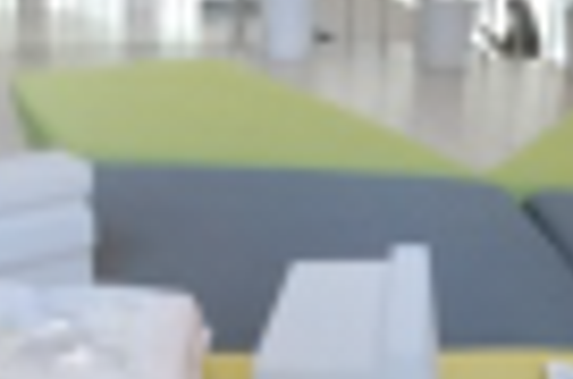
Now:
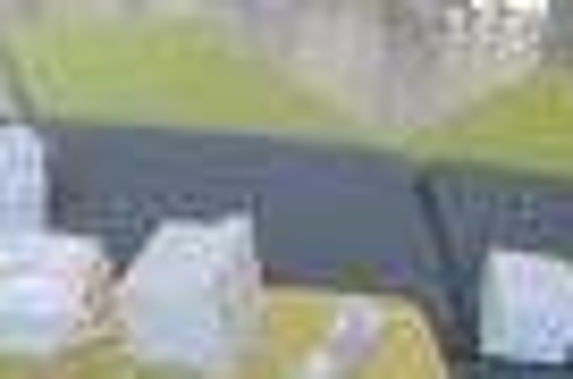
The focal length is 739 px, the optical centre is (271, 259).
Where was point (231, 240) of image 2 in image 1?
[418, 281]
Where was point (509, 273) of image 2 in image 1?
out of view
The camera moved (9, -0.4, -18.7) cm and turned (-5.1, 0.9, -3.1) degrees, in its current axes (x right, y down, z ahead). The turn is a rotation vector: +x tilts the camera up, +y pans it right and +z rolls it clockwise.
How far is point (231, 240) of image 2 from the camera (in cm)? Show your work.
In image 1: (418, 281)
Lens distortion: small
With the camera's turn undone = (418, 281) rotated by (5.1, -0.9, 3.1) degrees = (406, 223)
Shift in x = 406 - 231 = 175 px
Pixels from centre = 406 - 271 = 135 px
Depth = (focal length × move right - pixels from centre × move ahead) / shift = (739 × 9 - 135 × (-18.7)) / 175 = (6651 - (-2524.5)) / 175 = 9175.5 / 175 = 52.4 cm
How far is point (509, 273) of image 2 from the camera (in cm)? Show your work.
In image 1: out of view, so can't triangulate
Depth by eye ≈ 65.9 cm
